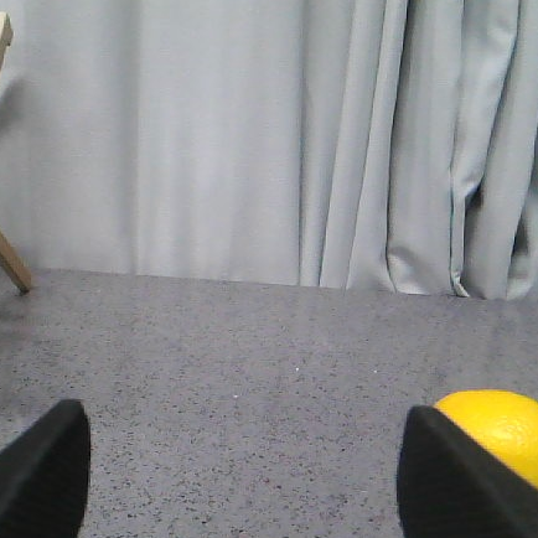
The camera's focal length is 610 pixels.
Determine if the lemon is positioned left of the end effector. No.
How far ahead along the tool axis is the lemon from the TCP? 0.202 m.
